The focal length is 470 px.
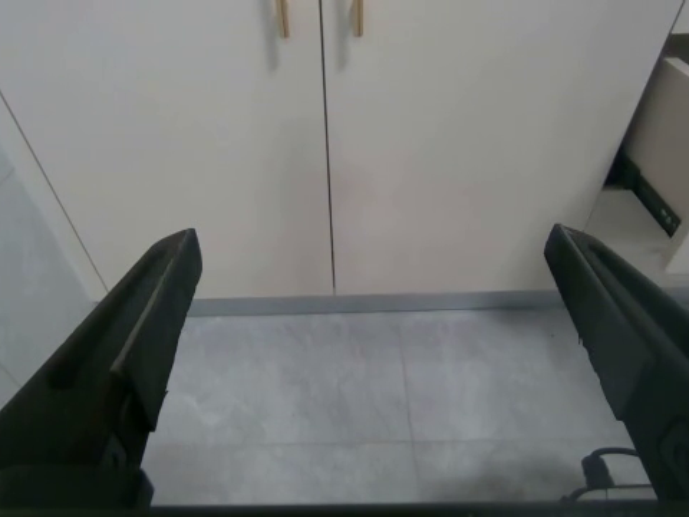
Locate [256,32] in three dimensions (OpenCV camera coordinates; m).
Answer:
(-0.104, -0.266, 0.550)

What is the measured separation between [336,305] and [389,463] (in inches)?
13.34

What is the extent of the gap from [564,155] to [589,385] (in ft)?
1.431

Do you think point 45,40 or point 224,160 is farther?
point 224,160

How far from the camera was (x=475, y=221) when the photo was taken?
0.766 meters

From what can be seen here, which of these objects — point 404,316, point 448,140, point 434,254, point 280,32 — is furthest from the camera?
point 404,316

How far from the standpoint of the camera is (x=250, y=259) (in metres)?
0.810

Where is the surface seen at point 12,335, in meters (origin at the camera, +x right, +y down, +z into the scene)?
(-0.467, 0.108, 0.647)

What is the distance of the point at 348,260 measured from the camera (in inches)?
32.37

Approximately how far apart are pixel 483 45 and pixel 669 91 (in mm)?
249

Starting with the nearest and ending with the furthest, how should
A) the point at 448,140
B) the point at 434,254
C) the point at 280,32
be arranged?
the point at 280,32 → the point at 448,140 → the point at 434,254

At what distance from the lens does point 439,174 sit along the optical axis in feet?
2.292

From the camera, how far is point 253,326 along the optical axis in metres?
0.982

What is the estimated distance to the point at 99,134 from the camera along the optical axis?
2.075 ft

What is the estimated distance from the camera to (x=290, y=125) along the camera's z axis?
63.6 cm

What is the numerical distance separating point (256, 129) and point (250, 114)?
23 mm

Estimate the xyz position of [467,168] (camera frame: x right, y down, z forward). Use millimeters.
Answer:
(181, -133, 694)

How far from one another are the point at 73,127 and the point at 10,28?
12.8 cm

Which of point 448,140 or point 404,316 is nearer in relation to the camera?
point 448,140

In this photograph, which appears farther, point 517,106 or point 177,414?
point 177,414

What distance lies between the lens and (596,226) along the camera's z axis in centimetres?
77.1

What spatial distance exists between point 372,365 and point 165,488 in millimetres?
412

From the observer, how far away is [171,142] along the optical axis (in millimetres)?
646
